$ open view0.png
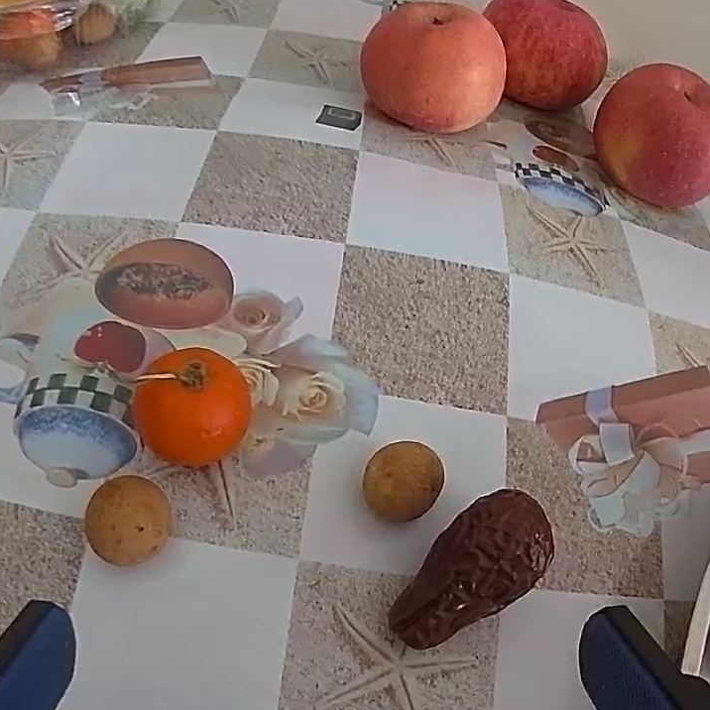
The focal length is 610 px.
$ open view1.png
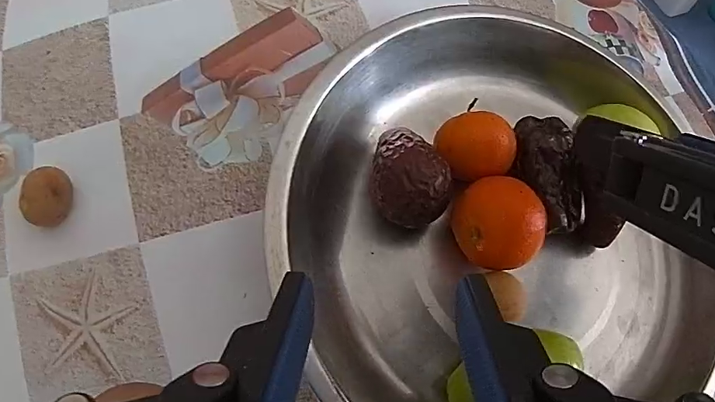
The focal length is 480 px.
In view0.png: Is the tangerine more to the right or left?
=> left
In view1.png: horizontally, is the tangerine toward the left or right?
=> right
